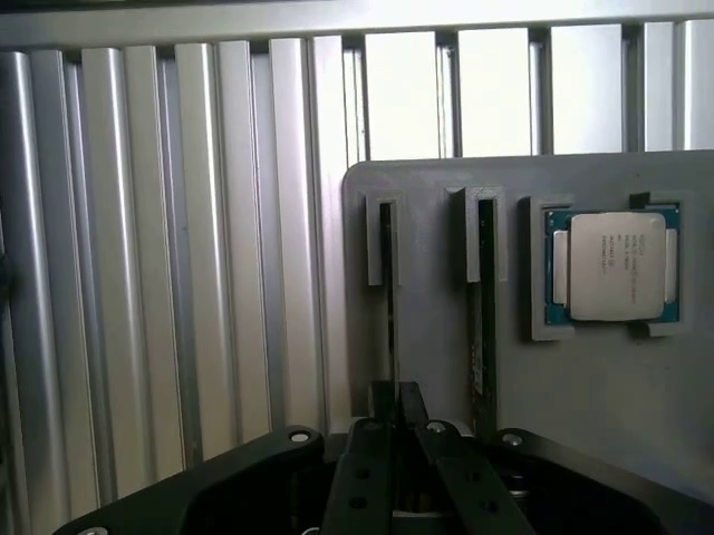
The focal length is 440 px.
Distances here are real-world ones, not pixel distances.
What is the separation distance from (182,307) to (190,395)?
0.129 feet

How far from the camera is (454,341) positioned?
0.183 m

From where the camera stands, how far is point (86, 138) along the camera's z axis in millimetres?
191

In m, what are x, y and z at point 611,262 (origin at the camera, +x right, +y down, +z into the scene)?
(0.098, -0.004, 0.166)

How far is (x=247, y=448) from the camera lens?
0.316 feet

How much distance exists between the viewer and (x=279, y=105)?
0.615ft

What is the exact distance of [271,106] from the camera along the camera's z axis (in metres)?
0.189

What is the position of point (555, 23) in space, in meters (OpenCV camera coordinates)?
(0.085, -0.106, 0.185)

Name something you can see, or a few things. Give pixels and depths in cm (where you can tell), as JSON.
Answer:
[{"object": "ram", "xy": [389, 290]}, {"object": "square silver-capped processor", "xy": [617, 265], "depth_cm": 16.6}]

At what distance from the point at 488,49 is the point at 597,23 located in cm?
4.9

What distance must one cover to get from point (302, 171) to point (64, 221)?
0.353ft

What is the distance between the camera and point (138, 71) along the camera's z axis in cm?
18.7

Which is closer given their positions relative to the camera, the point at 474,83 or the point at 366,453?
the point at 366,453

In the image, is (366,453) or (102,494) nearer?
(366,453)

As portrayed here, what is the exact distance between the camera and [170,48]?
0.188 metres

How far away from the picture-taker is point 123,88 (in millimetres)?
189

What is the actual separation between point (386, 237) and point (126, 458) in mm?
151
